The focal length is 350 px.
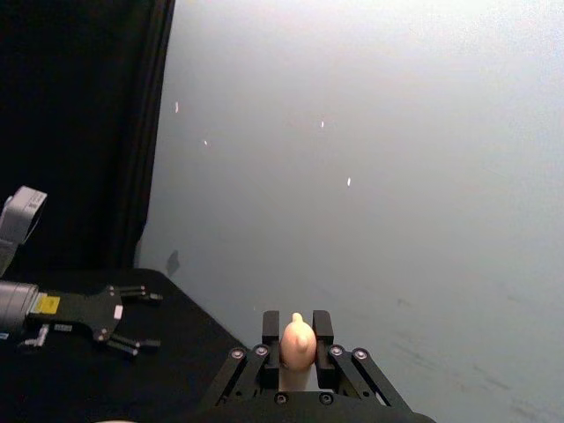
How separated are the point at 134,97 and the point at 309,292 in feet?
2.54

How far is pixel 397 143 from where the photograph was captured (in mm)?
481

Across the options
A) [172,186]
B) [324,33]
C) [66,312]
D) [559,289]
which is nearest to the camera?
[559,289]

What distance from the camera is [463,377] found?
0.40m

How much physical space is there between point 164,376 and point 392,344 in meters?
0.35

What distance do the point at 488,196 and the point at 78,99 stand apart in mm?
958

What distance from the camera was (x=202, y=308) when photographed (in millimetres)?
791

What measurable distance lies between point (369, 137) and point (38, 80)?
0.81 metres

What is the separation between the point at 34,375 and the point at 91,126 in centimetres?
67.0

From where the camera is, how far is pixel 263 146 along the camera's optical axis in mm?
681

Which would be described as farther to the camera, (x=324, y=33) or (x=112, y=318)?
(x=324, y=33)

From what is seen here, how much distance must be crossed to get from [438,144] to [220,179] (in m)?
0.48

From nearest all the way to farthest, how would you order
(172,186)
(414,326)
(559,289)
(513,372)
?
(559,289) → (513,372) → (414,326) → (172,186)

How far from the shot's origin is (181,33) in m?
0.95

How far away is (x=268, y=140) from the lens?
0.67m

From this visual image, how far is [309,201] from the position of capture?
590 millimetres

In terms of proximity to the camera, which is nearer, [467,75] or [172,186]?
[467,75]

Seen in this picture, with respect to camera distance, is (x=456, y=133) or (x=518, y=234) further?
(x=456, y=133)

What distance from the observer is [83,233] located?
0.98m

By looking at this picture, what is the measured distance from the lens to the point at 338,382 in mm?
143

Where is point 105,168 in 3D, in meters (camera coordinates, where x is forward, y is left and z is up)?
(0.981, 0.497, 0.122)

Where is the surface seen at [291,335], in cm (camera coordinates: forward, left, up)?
(15.5, -0.5, -5.5)

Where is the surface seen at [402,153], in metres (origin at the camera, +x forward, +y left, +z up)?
(0.476, -0.168, 0.080)
